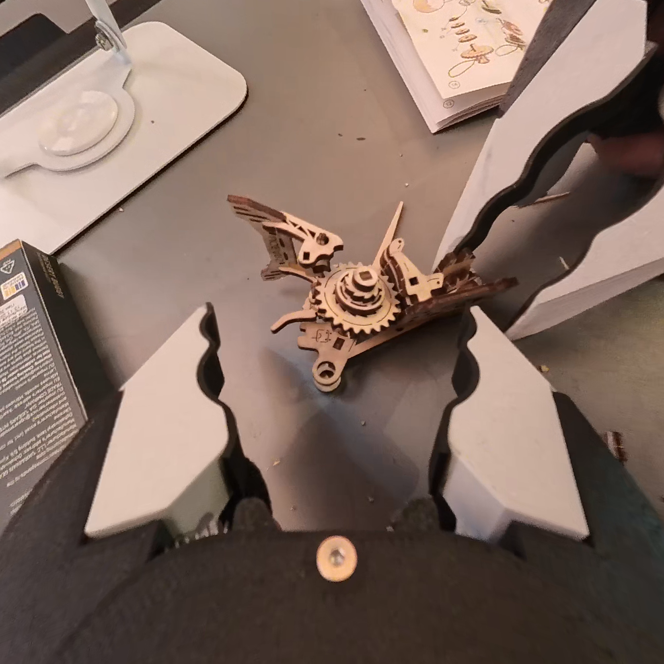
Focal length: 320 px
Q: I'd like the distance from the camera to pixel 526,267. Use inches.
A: Around 6.4 in.
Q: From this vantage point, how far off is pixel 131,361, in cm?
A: Maybe 18.3 cm.
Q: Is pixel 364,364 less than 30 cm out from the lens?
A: yep
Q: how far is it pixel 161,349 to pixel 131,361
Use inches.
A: Somewhere around 4.0 in.
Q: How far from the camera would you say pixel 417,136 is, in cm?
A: Pixel 417,136 sits about 20.4 cm away.
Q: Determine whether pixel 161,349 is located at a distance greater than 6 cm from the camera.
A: yep
